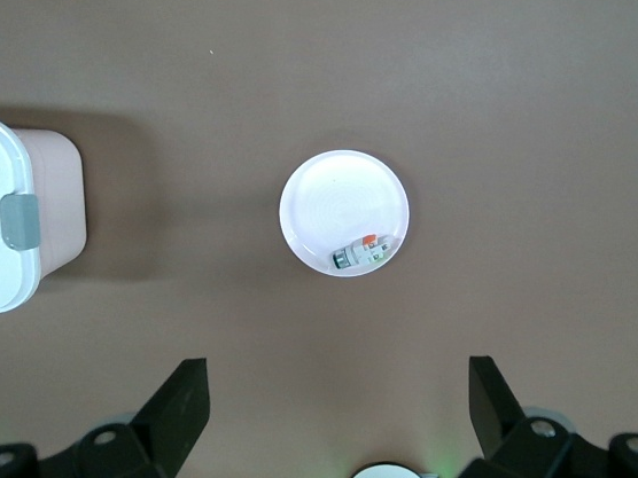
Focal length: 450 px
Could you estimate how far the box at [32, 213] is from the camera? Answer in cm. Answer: 51.2 centimeters
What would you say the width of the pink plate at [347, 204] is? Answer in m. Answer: 0.185 meters
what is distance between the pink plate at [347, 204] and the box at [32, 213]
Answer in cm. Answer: 38.4 centimeters
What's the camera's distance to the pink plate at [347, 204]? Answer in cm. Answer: 64.3 centimeters
